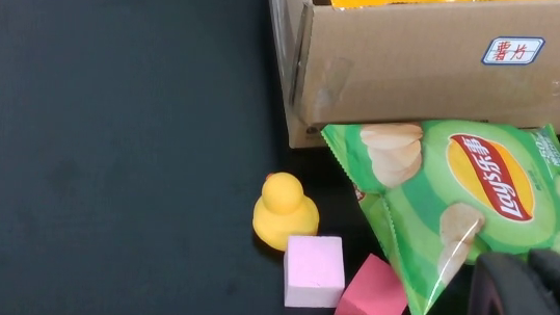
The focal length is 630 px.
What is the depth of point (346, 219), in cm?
46.5
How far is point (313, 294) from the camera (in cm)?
40.7
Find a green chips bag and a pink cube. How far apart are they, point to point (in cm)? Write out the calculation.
Green chips bag: pixel (451, 191), depth: about 38.2 cm
Pink cube: pixel (313, 259), depth: about 41.0 cm
Gap across the image: about 9.4 cm
Depth gap = 41.0 - 38.2 = 2.8 cm
Total distance = sqrt(gap across the image^2 + depth gap^2) = sqrt(9.4^2 + 2.8^2) = 9.8 cm
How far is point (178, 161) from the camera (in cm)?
48.7
